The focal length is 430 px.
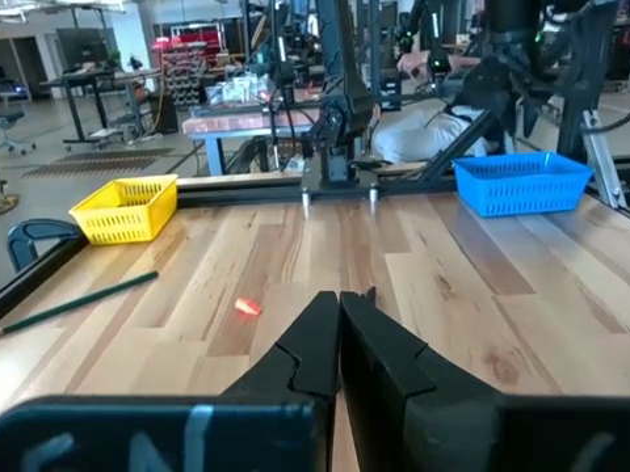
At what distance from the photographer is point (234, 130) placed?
5.563 feet

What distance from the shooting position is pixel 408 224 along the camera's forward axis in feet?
1.903

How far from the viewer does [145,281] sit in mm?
487

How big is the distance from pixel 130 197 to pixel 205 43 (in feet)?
13.878

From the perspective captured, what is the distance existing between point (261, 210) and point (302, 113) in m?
1.125

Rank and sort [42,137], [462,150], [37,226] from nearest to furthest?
1. [37,226]
2. [462,150]
3. [42,137]

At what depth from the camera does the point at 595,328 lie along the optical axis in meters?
0.358

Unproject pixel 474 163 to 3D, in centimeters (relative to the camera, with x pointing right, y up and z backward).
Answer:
(24.0, 11.0, -64.6)

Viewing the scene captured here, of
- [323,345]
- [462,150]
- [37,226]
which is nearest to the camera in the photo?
[323,345]

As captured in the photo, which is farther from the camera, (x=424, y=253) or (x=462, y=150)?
(x=462, y=150)

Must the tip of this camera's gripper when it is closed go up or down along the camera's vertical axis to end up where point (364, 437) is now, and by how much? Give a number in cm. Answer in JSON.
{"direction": "down", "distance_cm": 1.7}

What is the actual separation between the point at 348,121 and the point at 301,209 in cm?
15.1

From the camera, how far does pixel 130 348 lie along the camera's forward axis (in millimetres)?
376

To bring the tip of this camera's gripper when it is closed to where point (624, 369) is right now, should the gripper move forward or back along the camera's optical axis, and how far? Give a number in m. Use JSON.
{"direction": "forward", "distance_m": 0.204}

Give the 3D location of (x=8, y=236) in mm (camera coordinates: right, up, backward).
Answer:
(-417, -1, -562)

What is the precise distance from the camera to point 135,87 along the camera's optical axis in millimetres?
4573

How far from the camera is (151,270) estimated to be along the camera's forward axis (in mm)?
510

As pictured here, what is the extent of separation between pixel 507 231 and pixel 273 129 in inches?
49.45

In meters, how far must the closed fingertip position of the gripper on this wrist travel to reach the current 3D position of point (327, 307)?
0.017

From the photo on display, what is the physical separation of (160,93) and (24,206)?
1910mm

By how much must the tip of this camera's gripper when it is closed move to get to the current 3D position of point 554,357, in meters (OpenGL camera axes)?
(0.178, -0.074, -0.221)

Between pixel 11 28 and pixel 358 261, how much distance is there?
16.916ft

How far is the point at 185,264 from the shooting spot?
519 millimetres

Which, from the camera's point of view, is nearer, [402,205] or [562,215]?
[562,215]

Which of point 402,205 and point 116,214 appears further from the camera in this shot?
point 402,205

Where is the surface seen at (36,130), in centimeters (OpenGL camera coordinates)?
(-325.1, 123.3, -483.9)

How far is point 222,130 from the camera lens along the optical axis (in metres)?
1.694
